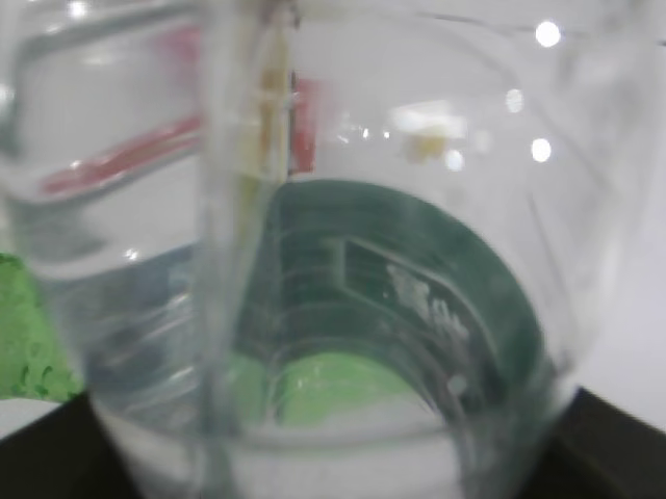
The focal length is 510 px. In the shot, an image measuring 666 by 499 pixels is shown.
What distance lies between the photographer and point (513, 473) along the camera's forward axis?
0.070m

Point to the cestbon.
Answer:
(344, 270)

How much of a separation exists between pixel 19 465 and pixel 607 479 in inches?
2.67

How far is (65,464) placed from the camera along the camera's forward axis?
0.204ft

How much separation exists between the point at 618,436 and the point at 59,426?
7.5 centimetres

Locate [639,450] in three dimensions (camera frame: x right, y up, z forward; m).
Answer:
(0.037, -0.027, 0.062)

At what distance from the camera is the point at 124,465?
65 millimetres

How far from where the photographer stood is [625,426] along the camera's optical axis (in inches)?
2.71

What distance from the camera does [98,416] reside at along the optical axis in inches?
2.92

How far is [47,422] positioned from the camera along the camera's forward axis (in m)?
0.073

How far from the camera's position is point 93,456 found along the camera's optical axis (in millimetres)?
64

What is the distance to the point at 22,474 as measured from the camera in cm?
5.9

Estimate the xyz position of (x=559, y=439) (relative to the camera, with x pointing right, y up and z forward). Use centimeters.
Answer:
(2.8, -2.7, 6.5)
